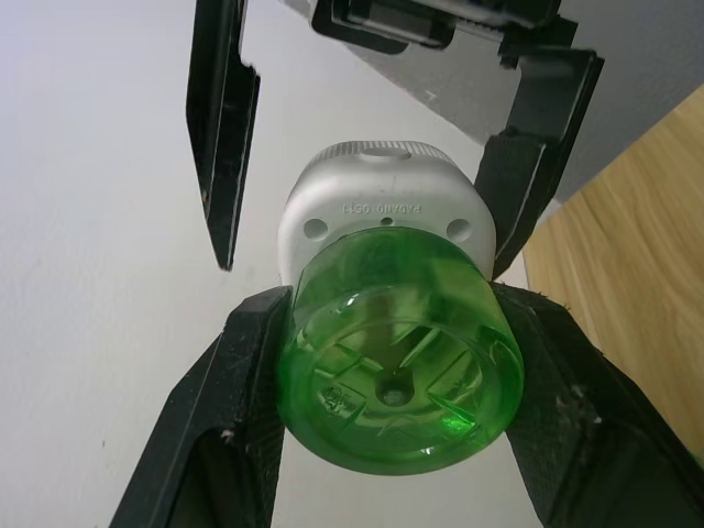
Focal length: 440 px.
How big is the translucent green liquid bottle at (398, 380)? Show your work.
True size ≈ 4.6 cm
Edge pixels: (376, 473), (434, 236)
Apparent size = √((434 − 376)² + (473 − 236)²) = 244 px
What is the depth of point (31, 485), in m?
0.146
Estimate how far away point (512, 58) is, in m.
0.121
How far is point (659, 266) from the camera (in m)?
0.311
